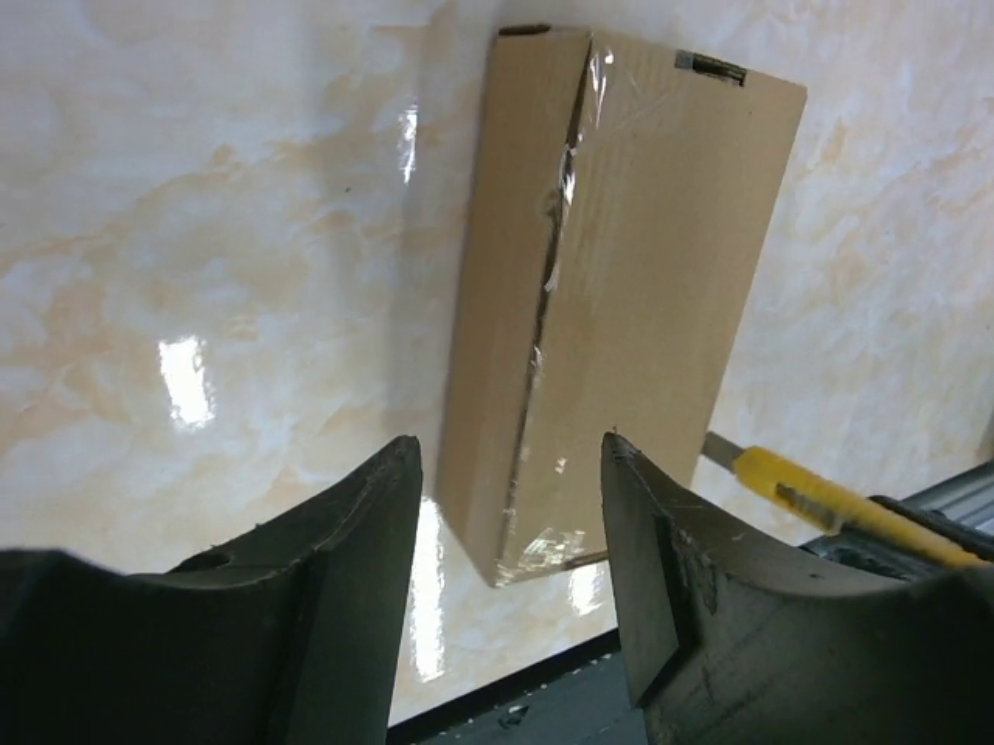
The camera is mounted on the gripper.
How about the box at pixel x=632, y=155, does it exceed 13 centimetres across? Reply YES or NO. NO
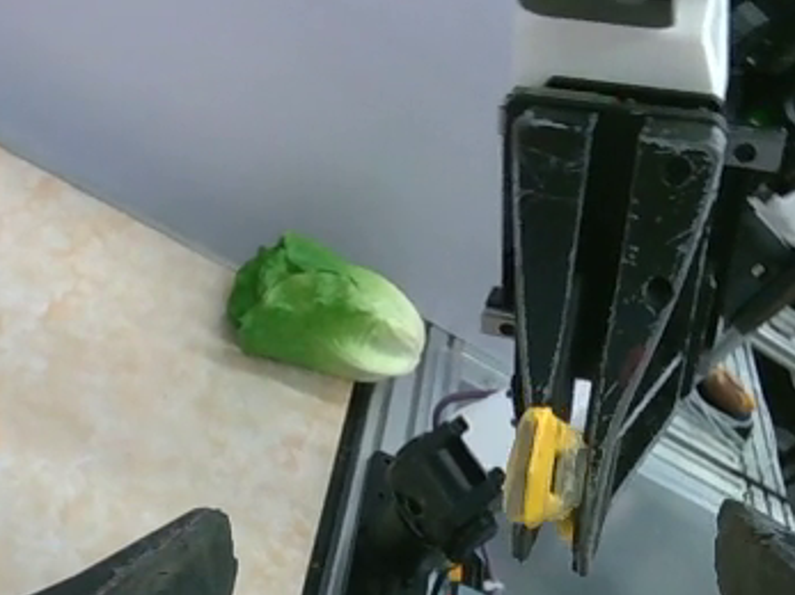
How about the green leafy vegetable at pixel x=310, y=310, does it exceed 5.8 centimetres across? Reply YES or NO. YES
